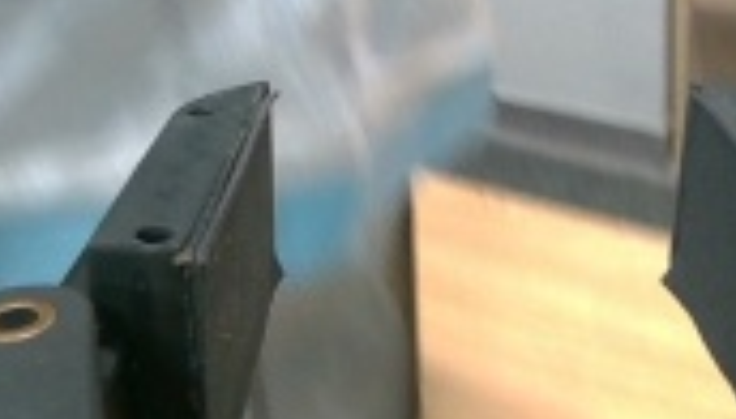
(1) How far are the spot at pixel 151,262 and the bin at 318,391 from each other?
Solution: Close to 11 inches.
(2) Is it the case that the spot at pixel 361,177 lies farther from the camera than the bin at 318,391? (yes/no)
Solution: no
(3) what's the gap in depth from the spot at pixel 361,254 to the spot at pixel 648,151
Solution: 53 inches, approximately.
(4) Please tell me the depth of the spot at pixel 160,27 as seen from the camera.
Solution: 9 inches from the camera.
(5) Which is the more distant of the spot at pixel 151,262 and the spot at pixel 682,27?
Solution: The spot at pixel 682,27 is the more distant one.
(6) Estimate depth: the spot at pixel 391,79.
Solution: Maybe 10 inches.
